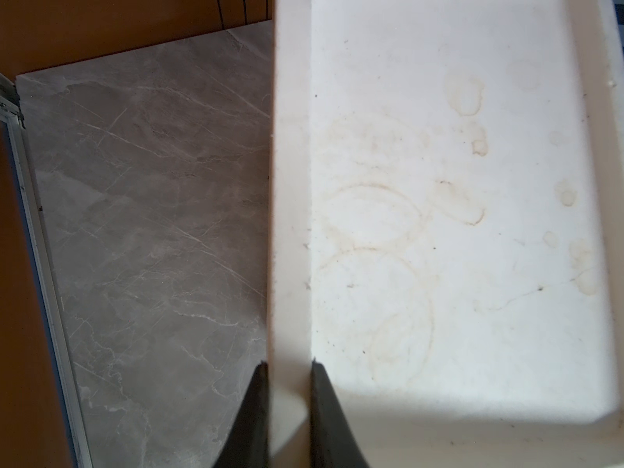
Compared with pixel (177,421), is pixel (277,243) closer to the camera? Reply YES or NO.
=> YES.
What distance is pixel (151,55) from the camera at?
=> Around 14.5 in.
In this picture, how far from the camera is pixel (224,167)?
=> Around 14.4 in.
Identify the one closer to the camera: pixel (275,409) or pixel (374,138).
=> Pixel (275,409).
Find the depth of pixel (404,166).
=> Around 5.0 in.
